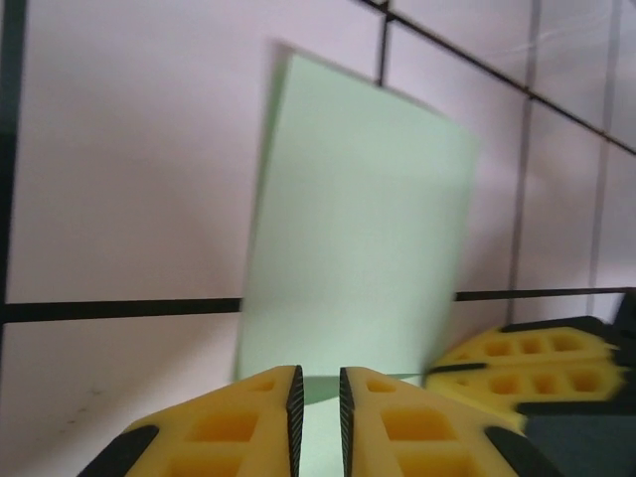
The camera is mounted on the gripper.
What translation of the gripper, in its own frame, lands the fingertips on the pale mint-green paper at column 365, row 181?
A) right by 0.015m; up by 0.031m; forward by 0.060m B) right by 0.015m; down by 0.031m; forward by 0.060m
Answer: A) right by 0.015m; up by 0.031m; forward by 0.060m
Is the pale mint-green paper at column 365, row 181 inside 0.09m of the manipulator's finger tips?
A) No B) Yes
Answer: B) Yes
